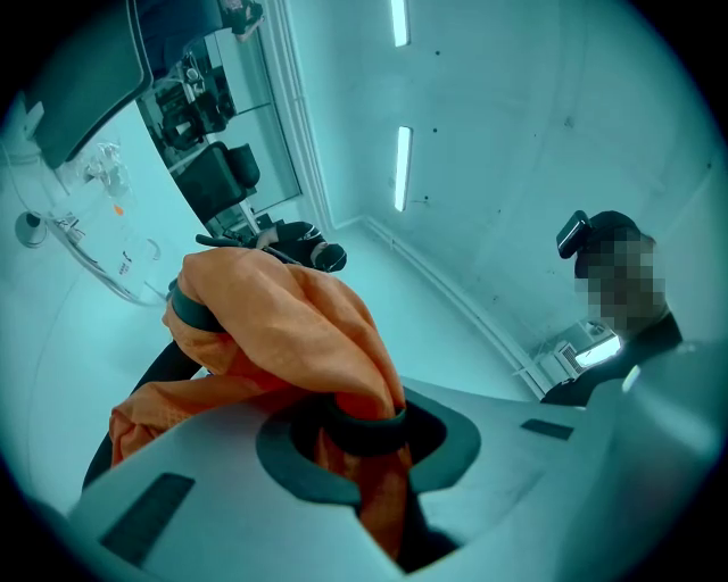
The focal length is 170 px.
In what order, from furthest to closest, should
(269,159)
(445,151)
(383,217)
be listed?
(383,217) > (269,159) > (445,151)

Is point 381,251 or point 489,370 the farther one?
point 381,251

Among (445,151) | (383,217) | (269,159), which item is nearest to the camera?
(445,151)

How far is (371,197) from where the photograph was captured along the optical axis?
10.945 ft

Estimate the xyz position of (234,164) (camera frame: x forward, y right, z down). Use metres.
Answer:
(0.840, -0.856, -0.859)

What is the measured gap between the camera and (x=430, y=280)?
2.48 m

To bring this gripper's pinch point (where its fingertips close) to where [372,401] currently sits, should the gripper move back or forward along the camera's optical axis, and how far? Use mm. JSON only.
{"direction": "back", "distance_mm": 40}

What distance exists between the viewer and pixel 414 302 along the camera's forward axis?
8.058ft

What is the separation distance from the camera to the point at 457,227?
7.317 feet

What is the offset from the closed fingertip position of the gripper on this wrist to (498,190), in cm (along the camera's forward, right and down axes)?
(139.5, 156.0, -122.3)

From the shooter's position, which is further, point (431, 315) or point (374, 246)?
point (374, 246)

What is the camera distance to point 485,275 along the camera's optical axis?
7.098 feet

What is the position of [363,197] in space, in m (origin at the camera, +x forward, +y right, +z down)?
(3.281, 0.021, -1.949)

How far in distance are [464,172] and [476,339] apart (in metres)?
2.22

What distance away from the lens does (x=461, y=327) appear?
2199mm

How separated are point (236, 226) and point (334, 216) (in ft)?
5.93

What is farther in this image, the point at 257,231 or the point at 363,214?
the point at 363,214

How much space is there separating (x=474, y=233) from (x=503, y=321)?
1.38 meters

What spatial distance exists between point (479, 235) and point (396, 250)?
142.4 cm

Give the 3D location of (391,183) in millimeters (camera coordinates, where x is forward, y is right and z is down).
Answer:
(2546, 485, -1787)

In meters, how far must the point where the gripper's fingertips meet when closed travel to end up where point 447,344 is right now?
2.36

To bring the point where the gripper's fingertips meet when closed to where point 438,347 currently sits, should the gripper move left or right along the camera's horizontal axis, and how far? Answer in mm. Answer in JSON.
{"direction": "right", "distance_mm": 982}

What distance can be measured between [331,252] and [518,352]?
2445mm

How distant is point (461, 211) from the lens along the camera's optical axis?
2061 millimetres

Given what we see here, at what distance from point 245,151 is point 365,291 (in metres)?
2.16

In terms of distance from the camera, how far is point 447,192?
208.8cm

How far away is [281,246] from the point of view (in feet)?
3.33
